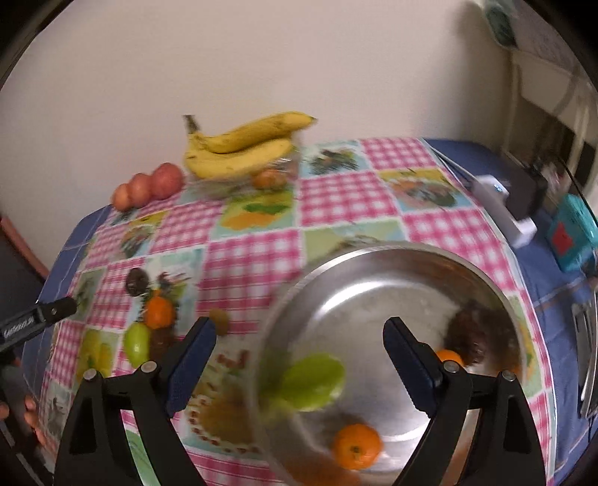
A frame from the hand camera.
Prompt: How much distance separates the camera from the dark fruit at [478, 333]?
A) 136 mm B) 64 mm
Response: A)

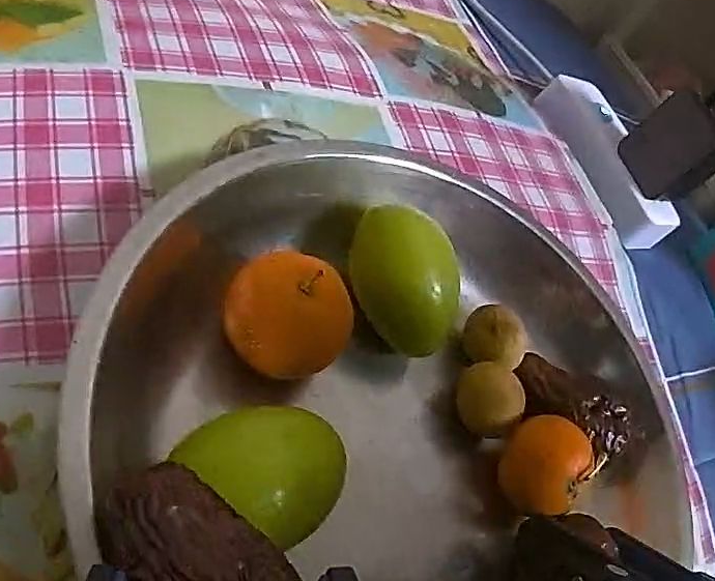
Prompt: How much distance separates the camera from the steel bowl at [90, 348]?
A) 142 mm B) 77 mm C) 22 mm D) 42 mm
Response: A)

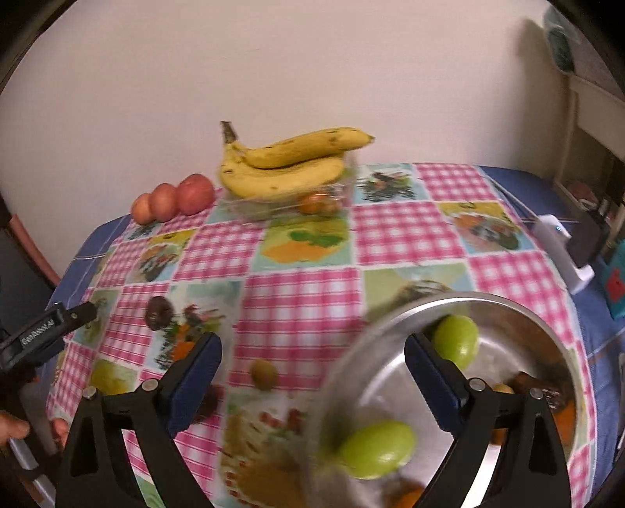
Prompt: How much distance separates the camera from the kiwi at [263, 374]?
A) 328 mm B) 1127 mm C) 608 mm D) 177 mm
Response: D)

